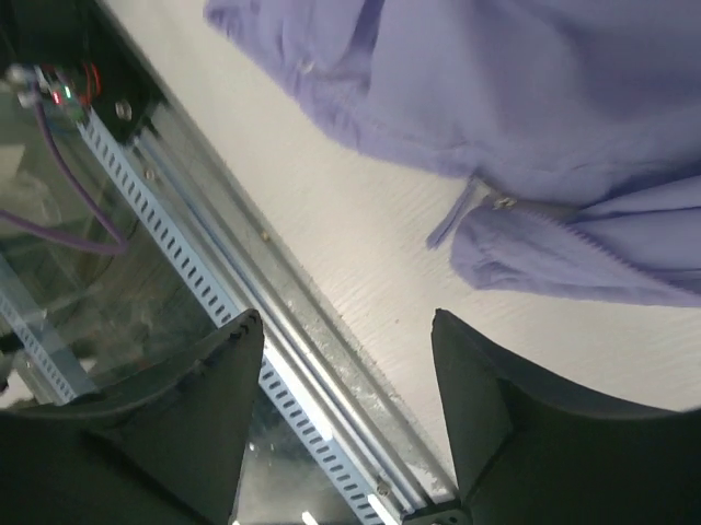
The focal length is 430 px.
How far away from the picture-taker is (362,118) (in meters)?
0.27

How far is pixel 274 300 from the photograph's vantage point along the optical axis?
364 mm

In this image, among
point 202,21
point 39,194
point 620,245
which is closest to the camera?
point 620,245

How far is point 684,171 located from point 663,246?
40mm

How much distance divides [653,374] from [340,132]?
241mm

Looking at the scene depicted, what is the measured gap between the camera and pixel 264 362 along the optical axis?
1.291 feet

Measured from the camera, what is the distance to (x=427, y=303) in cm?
29.6

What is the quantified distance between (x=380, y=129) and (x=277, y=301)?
17.1 centimetres

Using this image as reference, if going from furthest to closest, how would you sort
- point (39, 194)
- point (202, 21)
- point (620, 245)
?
point (39, 194), point (202, 21), point (620, 245)

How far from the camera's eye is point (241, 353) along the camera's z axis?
0.12 metres

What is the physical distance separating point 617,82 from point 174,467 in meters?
0.22

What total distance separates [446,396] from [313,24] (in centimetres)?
20.4

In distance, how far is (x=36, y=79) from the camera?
1.340ft

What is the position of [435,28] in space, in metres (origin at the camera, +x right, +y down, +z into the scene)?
(0.039, -0.110, 0.197)

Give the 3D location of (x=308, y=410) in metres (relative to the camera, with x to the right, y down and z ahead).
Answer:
(-0.040, 0.132, 0.386)

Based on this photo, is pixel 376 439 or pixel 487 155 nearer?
pixel 487 155

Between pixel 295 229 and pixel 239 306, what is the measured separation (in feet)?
0.34

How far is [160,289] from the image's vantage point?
0.43m

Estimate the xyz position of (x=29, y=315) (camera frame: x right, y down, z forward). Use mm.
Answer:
(-449, 69, 586)

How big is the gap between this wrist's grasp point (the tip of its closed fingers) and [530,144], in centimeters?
11.5

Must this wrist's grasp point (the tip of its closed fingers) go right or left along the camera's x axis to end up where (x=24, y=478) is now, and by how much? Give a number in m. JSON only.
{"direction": "left", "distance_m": 0.033}

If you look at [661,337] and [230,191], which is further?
[230,191]

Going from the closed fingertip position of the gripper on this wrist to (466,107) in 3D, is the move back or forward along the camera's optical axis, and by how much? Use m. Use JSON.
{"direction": "forward", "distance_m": 0.044}

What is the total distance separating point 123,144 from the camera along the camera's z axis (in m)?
0.38

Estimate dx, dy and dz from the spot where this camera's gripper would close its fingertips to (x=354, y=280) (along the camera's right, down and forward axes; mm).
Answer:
(3, -7, 169)

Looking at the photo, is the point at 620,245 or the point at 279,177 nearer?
the point at 620,245

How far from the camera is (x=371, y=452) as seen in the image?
1.204 ft
